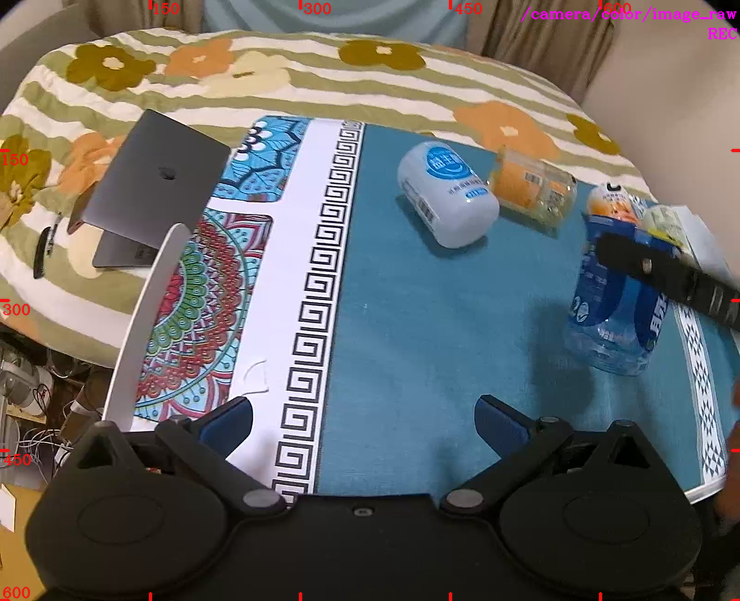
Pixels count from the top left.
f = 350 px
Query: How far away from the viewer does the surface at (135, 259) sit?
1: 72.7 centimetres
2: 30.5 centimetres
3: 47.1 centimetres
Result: 3: 47.1 centimetres
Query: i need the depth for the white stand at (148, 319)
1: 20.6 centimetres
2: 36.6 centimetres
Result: 1: 20.6 centimetres
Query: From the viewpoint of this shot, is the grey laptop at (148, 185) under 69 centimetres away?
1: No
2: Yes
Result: 2: Yes
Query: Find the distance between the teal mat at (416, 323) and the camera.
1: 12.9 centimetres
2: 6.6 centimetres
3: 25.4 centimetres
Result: 3: 25.4 centimetres
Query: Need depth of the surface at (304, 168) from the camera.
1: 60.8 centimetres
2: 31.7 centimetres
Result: 2: 31.7 centimetres
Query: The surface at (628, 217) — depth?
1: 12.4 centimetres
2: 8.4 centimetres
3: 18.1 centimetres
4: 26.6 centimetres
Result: 4: 26.6 centimetres
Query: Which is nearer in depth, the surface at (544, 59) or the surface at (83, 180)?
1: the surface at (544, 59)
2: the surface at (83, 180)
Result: 2: the surface at (83, 180)
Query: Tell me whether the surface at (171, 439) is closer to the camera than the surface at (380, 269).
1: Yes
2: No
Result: 1: Yes
